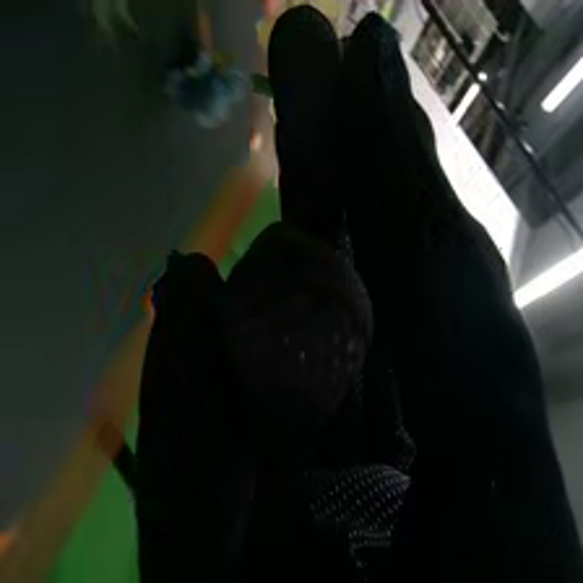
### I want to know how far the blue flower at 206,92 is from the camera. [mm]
184 mm or so.

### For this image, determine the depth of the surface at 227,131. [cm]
Somewhere near 27.1 cm.

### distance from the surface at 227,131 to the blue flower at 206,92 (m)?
Approximately 0.088 m.

